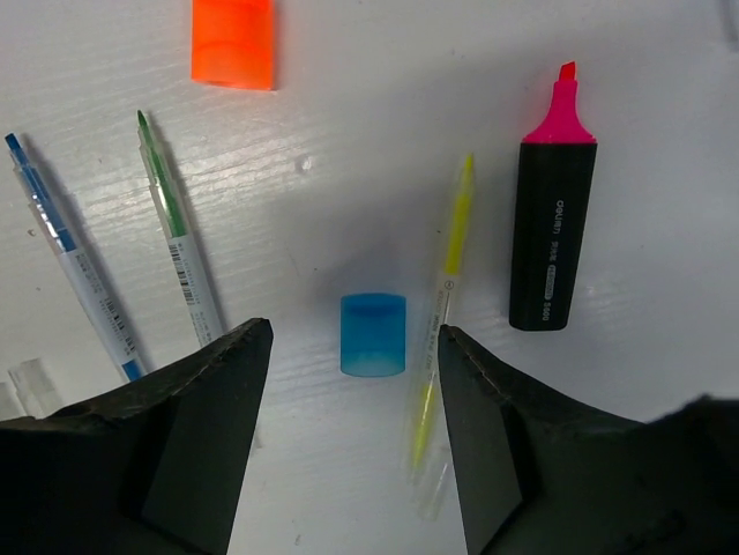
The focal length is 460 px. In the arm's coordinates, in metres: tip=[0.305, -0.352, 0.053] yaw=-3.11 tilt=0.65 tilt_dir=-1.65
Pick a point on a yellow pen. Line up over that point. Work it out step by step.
Yellow pen: pixel (450, 306)
Going straight down, the gripper lands at: (348, 306)
Offset right in the picture ~ 0.042 m
Offset up in the picture ~ -0.003 m
Picture right, in the arm's axes = (cos(yaw), sin(yaw)) = (cos(-3.11), sin(-3.11)) = (-1.000, -0.032)
Picture up, in the arm's axes = (-sin(yaw), cos(yaw)) = (0.032, -1.000)
Move = offset right * picture right + offset up * picture up = 0.042 * (-1.000, -0.032) + (-0.003) * (0.032, -1.000) = (-0.042, 0.002) m
New position = tip + move = (0.305, -0.352) + (-0.042, 0.002) = (0.263, -0.350) m
Length of the move = sqrt((-0.042)**2 + 0.002**2) = 0.042 m
Lined up before moving (within 0.02 m)? 0.042 >= 0.02, so no
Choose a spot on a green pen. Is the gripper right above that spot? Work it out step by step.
Green pen: pixel (173, 226)
Going straight down, the gripper lands at: (348, 306)
Offset right in the picture ~ -0.066 m
Offset up in the picture ~ 0.031 m
Picture right, in the arm's axes = (cos(yaw), sin(yaw)) = (cos(-3.11), sin(-3.11)) = (-1.000, -0.032)
Picture up, in the arm's axes = (-sin(yaw), cos(yaw)) = (0.032, -1.000)
Move = offset right * picture right + offset up * picture up = -0.066 * (-1.000, -0.032) + 0.031 * (0.032, -1.000) = (0.067, -0.029) m
New position = tip + move = (0.305, -0.352) + (0.067, -0.029) = (0.372, -0.381) m
Length of the move = sqrt(0.067**2 + (-0.029)**2) = 0.073 m
Lined up (within 0.02 m)? 0.073 >= 0.02, so no
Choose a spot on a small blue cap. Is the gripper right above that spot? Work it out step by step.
Small blue cap: pixel (374, 334)
Going straight down, the gripper lands at: (348, 306)
Offset right in the picture ~ 0.010 m
Offset up in the picture ~ -0.011 m
Picture right, in the arm's axes = (cos(yaw), sin(yaw)) = (cos(-3.11), sin(-3.11)) = (-1.000, -0.032)
Picture up, in the arm's axes = (-sin(yaw), cos(yaw)) = (0.032, -1.000)
Move = offset right * picture right + offset up * picture up = 0.010 * (-1.000, -0.032) + (-0.011) * (0.032, -1.000) = (-0.010, 0.011) m
New position = tip + move = (0.305, -0.352) + (-0.010, 0.011) = (0.295, -0.341) m
Length of the move = sqrt((-0.010)**2 + 0.011**2) = 0.015 m
Lined up (within 0.02 m)? 0.015 < 0.02, so yes
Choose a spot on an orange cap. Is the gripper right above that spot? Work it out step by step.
Orange cap: pixel (233, 43)
Going straight down, the gripper lands at: (348, 306)
Offset right in the picture ~ -0.038 m
Offset up in the picture ~ 0.094 m
Picture right, in the arm's axes = (cos(yaw), sin(yaw)) = (cos(-3.11), sin(-3.11)) = (-1.000, -0.032)
Picture up, in the arm's axes = (-sin(yaw), cos(yaw)) = (0.032, -1.000)
Move = offset right * picture right + offset up * picture up = -0.038 * (-1.000, -0.032) + 0.094 * (0.032, -1.000) = (0.041, -0.093) m
New position = tip + move = (0.305, -0.352) + (0.041, -0.093) = (0.346, -0.445) m
Length of the move = sqrt(0.041**2 + (-0.093)**2) = 0.102 m
Lined up (within 0.02 m)? 0.102 >= 0.02, so no
